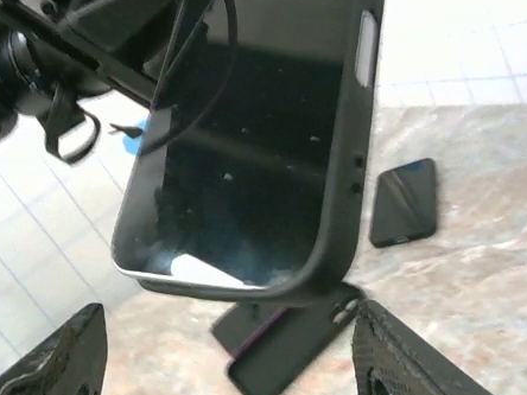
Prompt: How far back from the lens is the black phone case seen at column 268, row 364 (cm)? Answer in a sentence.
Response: The distance from the camera to the black phone case seen at column 268, row 364 is 44.0 centimeters.

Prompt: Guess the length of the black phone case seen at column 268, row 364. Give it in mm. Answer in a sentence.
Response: Taking its longest dimension, the black phone case seen at column 268, row 364 measures about 149 millimeters.

